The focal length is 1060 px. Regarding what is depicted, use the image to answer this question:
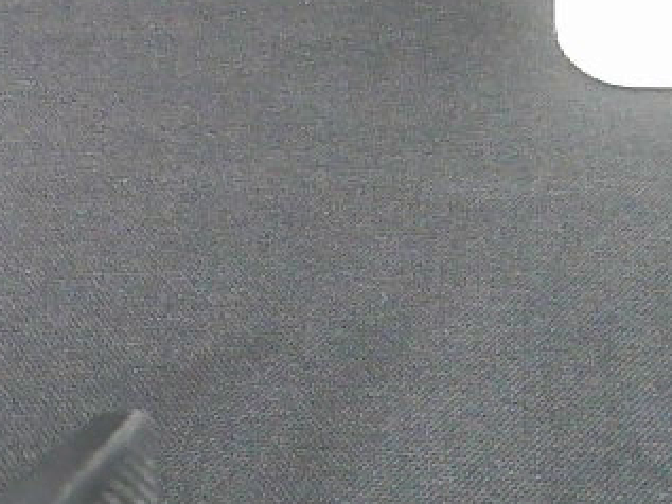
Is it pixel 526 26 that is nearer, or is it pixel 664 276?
pixel 664 276

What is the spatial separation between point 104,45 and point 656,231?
0.251 meters

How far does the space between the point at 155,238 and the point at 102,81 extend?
87 mm

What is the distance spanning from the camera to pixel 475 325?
39.0 cm

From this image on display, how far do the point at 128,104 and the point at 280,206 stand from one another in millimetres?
86

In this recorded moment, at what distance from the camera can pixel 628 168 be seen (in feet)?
1.386

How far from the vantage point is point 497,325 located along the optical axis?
1.278 ft

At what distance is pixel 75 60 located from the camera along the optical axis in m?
0.472

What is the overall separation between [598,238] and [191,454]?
0.564ft

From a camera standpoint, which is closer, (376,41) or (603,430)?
(603,430)

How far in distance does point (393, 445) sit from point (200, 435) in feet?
0.220

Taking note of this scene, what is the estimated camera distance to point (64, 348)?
0.398m

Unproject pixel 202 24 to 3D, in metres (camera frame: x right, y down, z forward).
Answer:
(-0.060, -0.103, 0.479)

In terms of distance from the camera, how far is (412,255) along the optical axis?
16.05 inches

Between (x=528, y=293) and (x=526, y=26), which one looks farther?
(x=526, y=26)

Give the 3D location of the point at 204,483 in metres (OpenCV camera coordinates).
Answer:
(-0.044, 0.078, 0.367)

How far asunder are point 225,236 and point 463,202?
9.4 centimetres

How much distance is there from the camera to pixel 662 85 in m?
0.440

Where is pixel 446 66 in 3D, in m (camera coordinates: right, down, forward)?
(0.048, -0.081, 0.457)

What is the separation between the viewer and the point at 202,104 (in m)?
0.454

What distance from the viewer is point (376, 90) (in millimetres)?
453
